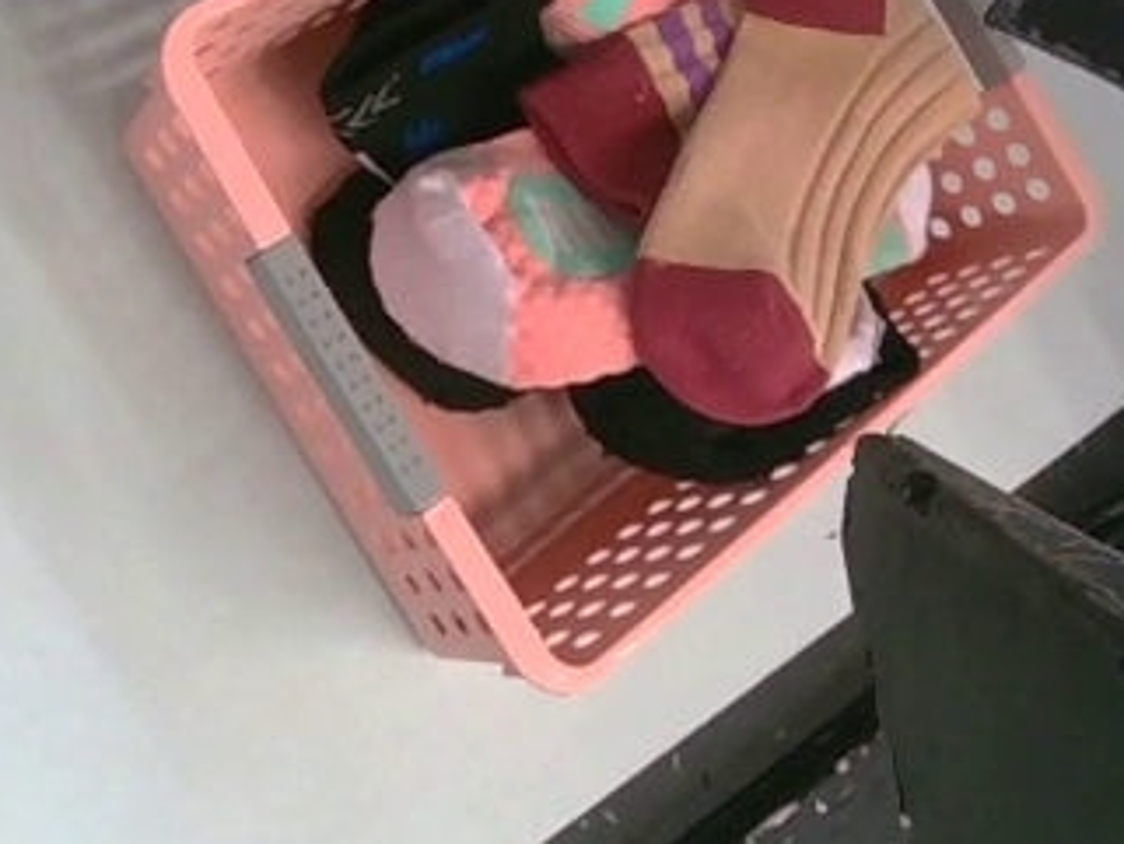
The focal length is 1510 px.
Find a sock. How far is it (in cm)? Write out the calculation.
Position in the image: (849, 92)
Endpoints: (700, 114), (888, 216)
Size in pixels = sqrt((888 - 700)^2 + (216 - 114)^2) = 214 px
True size ≈ 7.0 cm
Distance = focal length * true size / size in pixels = 1510 * 7.0 / 214 = 49.4 cm
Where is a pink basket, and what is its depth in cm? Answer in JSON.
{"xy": [537, 548], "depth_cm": 49.2}
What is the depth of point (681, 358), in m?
0.441
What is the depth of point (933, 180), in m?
0.570
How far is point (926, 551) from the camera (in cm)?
12.6
